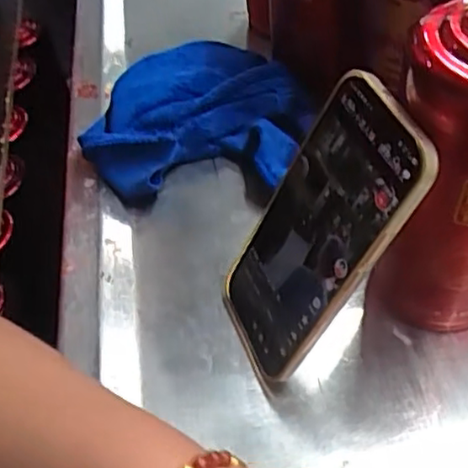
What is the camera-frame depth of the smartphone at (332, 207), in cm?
32.6
